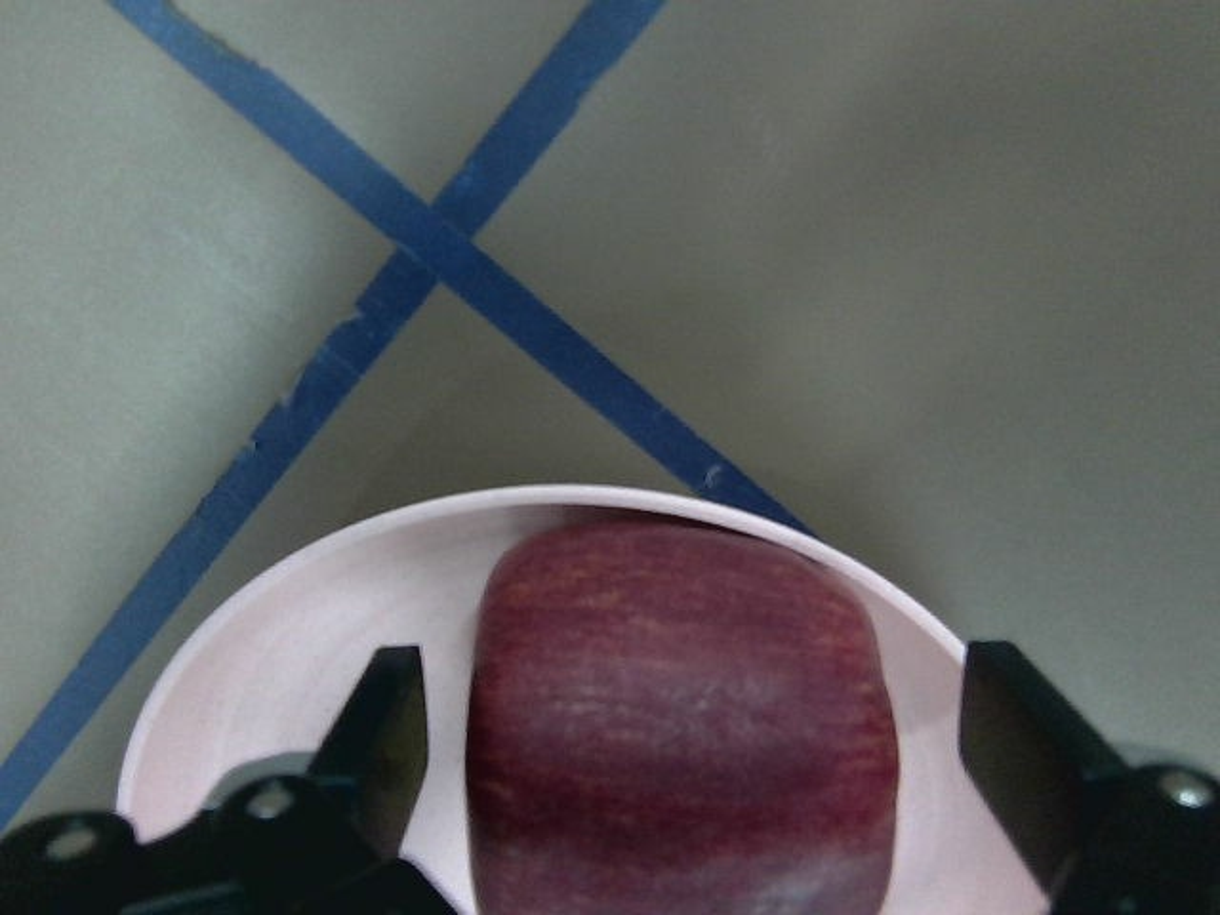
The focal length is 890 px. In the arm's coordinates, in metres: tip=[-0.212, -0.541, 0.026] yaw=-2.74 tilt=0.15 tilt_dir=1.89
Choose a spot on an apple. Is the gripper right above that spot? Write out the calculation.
Apple: at (687, 723)
Spot straight below the gripper: (689, 670)
Offset right in the picture ≈ -0.001 m
Offset up in the picture ≈ 0.016 m (measured in the arm's xy plane; from this camera angle, the point appears below the landing spot)
Picture right, in the arm's axes = (cos(yaw), sin(yaw)) = (cos(-2.74), sin(-2.74)) = (-0.920, -0.391)
Picture up, in the arm's axes = (-sin(yaw), cos(yaw)) = (0.391, -0.920)
Move = offset right × picture right + offset up × picture up = -0.001 × (-0.920, -0.391) + 0.016 × (0.391, -0.920) = (0.007, -0.014) m
Target = tip + move = (-0.212, -0.541) + (0.007, -0.014) = (-0.205, -0.555) m
Length of the move = √(0.007² + (-0.014)²) = 0.016 m
Lined up (within 0.02 m)? 0.016 < 0.02, so yes
